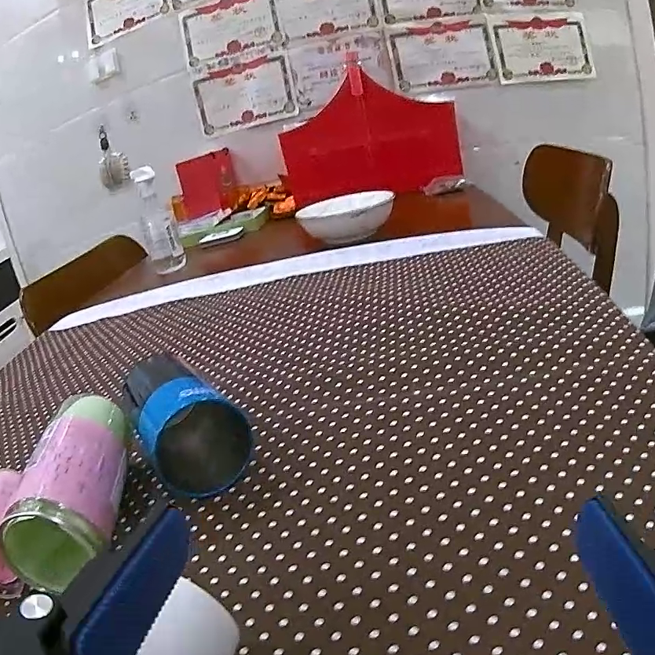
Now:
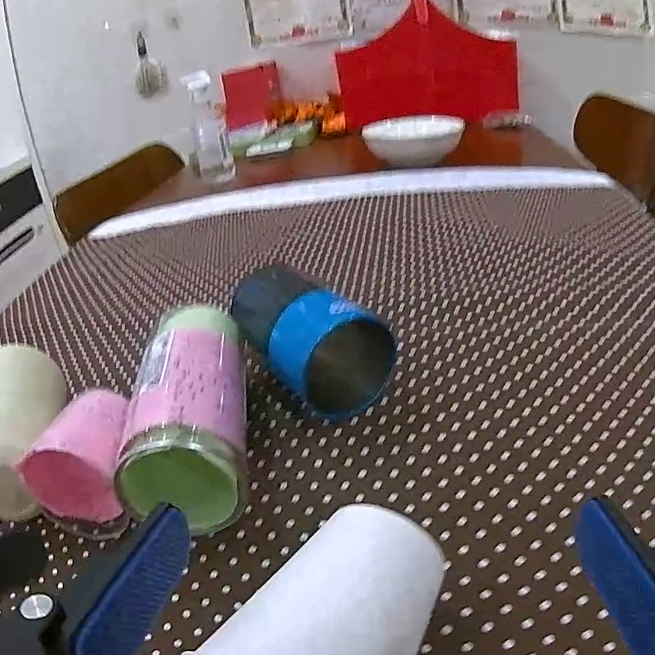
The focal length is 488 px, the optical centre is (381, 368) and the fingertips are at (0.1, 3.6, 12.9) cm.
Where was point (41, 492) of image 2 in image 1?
out of view
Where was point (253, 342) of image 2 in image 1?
[134, 426]
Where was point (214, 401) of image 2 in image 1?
[76, 481]
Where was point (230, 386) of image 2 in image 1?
[98, 467]
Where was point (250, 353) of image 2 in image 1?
[134, 436]
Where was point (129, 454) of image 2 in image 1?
[5, 526]
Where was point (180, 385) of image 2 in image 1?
[49, 466]
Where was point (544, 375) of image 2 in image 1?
[434, 441]
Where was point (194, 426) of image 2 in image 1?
[58, 502]
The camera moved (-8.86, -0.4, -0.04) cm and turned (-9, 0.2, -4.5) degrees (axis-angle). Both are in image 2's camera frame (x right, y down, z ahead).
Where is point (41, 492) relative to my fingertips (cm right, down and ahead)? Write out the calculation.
Match in image 1: out of view, so can't triangulate
Depth ≈ 21.8 cm
Right of the camera ≈ -19.1 cm
Down from the camera ≈ 6.9 cm
From the fingertips = (right, down, depth) − fingertips = (-19.1, 6.9, 21.8) − (0.1, 3.6, 12.9) = (-19.2, 3.3, 8.9) cm
Between the fingers? no
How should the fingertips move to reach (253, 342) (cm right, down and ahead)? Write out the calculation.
Match in image 1: (134, 426)
Lens distortion: too large to triangulate
Depth ≈ 30.8 cm
Right of the camera ≈ -8.3 cm
Down from the camera ≈ -1.7 cm
From the fingertips = (right, down, depth) − fingertips = (-8.3, -1.7, 30.8) − (0.1, 3.6, 12.9) = (-8.4, -5.3, 17.9) cm
Between the fingers? no
